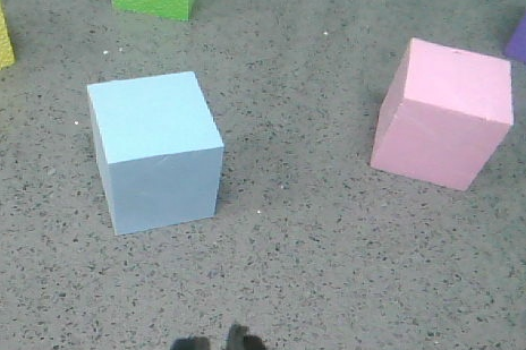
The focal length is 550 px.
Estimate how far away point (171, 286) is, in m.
0.303
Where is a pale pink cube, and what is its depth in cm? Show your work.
Position in the image: (447, 113)
Edge pixels: (430, 181), (463, 50)
Apparent size = sqrt((463 - 430)^2 + (181 - 50)^2) = 135 px
True size: about 8.1 cm
Distance = focal length * true size / apparent size = 550 * 8.1 / 135 = 33.0 cm
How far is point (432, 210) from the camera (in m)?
0.350
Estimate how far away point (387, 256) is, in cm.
32.7
